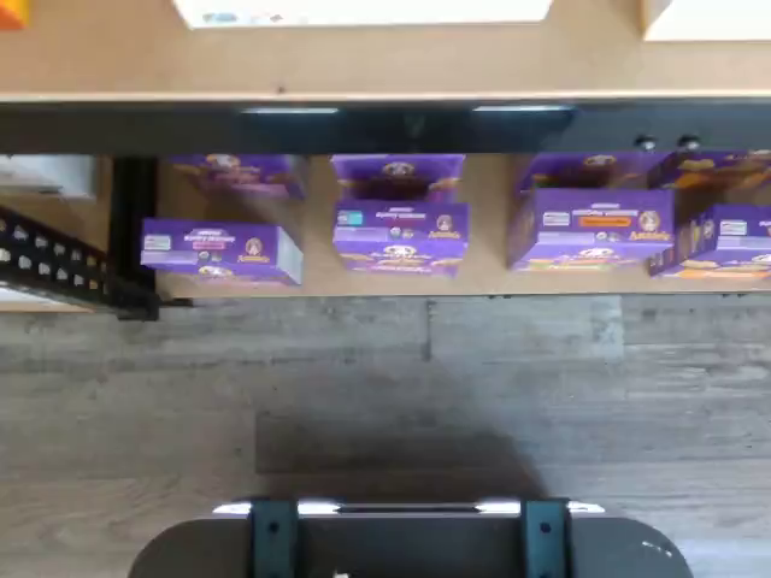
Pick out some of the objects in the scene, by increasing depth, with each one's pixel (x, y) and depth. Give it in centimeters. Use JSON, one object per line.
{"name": "purple snack box", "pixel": [555, 229], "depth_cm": 76.1}
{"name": "purple snack box", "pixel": [370, 236], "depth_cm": 76.1}
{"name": "purple snack box", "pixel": [230, 252], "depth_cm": 76.5}
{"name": "purple snack box", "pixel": [725, 241], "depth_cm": 77.3}
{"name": "purple snack box", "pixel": [400, 177], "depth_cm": 83.6}
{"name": "purple snack box", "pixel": [623, 170], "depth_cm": 83.6}
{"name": "purple snack box", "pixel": [712, 172], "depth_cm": 87.3}
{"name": "purple snack box", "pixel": [268, 176], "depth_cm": 88.6}
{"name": "white box", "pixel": [68, 176], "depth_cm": 89.6}

